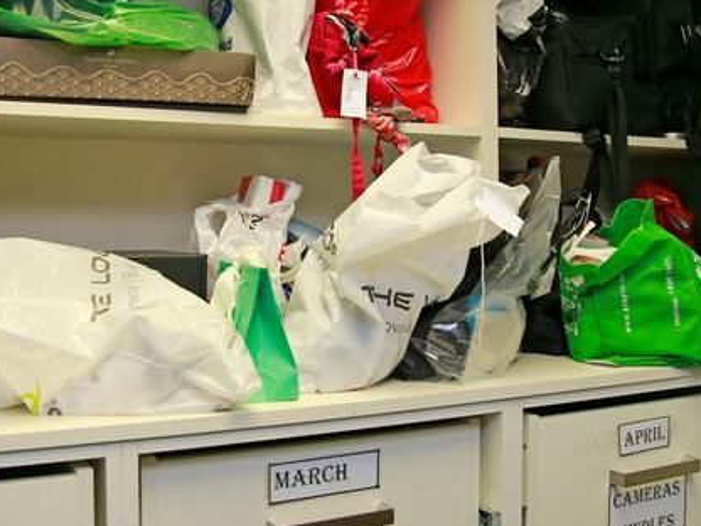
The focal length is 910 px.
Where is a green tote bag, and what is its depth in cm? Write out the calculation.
Location: (639, 297)
Opposite edges: (600, 231), (681, 364)
Size in the image = sqrt((681 - 600)**2 + (364 - 231)**2) = 156 px
True size ~ 23.4 cm
Distance from the camera = focal length * true size / size in the image = 910 * 23.4 / 156 = 136.5 cm
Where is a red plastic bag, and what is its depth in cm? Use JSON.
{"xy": [378, 29], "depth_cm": 155.0}
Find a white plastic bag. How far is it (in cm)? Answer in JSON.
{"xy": [58, 341], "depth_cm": 100.1}
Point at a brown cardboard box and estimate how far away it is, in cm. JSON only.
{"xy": [96, 75], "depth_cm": 125.7}
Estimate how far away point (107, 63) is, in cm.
126.3
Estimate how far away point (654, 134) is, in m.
1.764
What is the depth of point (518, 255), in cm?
137.5
